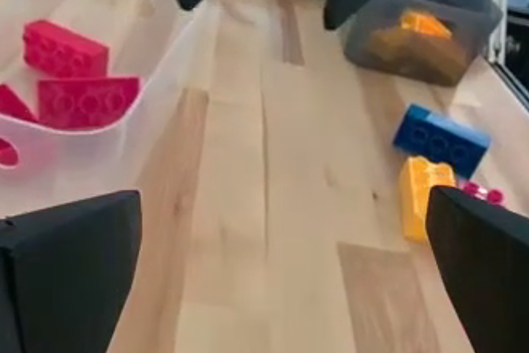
**Looking at this photo, what's the depth of the blue block at (432, 138)? In inches, please.**
15.5 inches

**Say how far the tool tip is from the yellow-orange block at (425, 173). In inches, please.**
10.7 inches

**Left or right: where is the blue block at (432, 138) relative to the jaws?**
right

